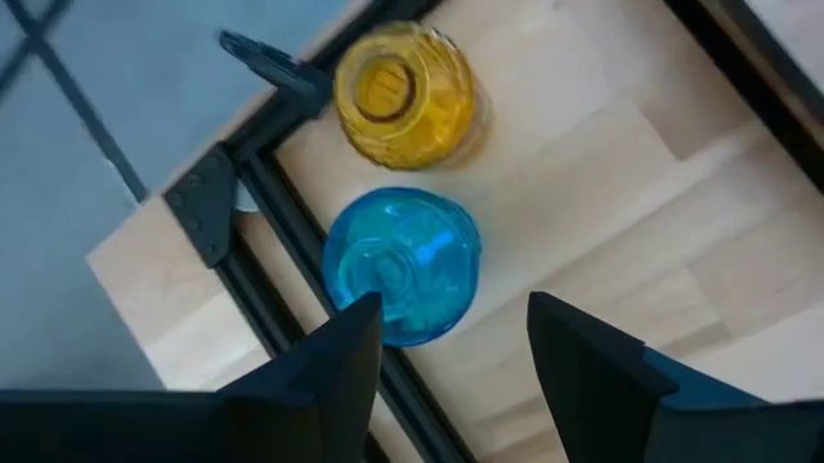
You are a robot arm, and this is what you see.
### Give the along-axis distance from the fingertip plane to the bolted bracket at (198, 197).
163 mm

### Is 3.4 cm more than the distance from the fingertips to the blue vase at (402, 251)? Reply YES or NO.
NO

